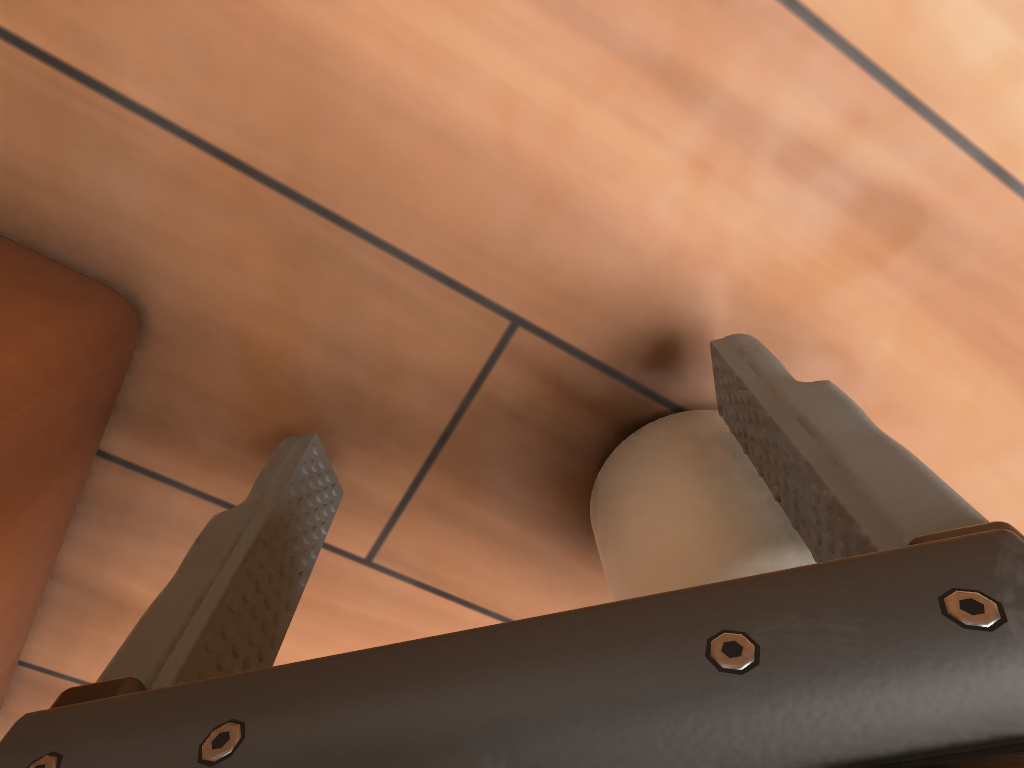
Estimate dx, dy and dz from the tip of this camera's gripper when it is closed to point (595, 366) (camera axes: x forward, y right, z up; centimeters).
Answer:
(0.9, 2.1, 1.4)

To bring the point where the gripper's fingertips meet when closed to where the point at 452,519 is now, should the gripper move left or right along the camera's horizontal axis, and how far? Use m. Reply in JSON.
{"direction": "left", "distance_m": 0.019}

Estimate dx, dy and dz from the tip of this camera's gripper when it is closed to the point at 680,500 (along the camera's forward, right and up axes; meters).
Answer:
(-0.018, 0.037, -0.017)

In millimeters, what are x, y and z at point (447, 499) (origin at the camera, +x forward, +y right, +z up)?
(177, -19, -34)

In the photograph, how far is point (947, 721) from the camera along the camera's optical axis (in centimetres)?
4.5

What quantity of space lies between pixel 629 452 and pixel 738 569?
0.172 ft

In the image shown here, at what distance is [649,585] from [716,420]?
5.3cm

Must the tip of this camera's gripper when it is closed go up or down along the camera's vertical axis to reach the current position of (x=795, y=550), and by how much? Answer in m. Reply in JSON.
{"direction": "down", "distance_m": 0.022}

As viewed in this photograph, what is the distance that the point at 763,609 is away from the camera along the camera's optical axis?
5.8 cm

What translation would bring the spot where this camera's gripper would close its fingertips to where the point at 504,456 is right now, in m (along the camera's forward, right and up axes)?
(0.020, -0.003, -0.011)

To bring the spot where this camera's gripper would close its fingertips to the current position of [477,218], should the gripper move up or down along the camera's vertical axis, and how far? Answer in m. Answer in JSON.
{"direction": "up", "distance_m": 0.049}

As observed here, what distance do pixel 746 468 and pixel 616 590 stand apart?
4.1 centimetres

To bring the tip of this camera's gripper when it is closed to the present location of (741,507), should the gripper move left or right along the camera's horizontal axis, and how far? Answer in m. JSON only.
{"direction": "right", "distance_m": 0.047}

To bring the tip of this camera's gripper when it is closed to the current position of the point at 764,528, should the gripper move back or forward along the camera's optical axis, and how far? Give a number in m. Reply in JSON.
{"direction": "back", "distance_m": 0.034}

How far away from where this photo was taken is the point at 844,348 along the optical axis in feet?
0.54

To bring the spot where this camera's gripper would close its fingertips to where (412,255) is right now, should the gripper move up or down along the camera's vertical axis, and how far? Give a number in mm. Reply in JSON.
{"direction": "up", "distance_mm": 41}

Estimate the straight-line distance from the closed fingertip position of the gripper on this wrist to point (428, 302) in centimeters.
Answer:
3.7

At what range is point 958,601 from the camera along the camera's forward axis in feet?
0.17

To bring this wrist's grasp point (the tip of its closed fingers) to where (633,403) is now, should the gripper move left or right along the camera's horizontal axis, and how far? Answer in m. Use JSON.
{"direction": "right", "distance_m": 0.033}

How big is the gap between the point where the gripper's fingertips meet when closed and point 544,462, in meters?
0.03
